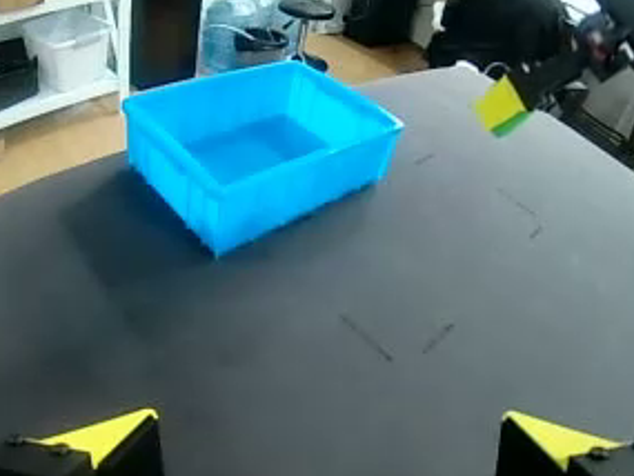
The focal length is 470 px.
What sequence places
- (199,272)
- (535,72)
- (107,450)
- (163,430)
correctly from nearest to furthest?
(107,450)
(535,72)
(163,430)
(199,272)

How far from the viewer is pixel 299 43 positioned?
2397 millimetres

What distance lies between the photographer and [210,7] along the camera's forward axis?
2.07 metres

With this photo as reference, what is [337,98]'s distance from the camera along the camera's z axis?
0.50 meters

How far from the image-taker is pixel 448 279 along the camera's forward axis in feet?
1.33

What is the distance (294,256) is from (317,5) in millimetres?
2239

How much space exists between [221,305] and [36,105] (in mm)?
1649

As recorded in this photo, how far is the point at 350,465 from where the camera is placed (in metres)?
0.27

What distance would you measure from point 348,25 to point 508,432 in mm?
3104

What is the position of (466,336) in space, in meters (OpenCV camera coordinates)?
(0.120, 0.080, 0.360)

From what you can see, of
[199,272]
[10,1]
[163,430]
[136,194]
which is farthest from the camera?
[10,1]

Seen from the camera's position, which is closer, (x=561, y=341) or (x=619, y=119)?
(x=561, y=341)

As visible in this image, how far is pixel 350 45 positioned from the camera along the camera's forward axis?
2816 mm

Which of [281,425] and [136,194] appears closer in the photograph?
[281,425]

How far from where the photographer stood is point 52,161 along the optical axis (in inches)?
59.03

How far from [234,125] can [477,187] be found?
0.955 feet

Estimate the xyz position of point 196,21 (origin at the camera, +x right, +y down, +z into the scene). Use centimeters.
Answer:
(-55.5, -99.7, 194.2)

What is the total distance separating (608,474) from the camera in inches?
2.42

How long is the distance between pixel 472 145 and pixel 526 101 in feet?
1.26

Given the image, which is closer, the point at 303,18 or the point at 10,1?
the point at 10,1

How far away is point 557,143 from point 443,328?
0.51 meters

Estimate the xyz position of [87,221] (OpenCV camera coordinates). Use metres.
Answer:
(-0.201, -0.015, 0.376)

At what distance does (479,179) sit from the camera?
1.809 ft
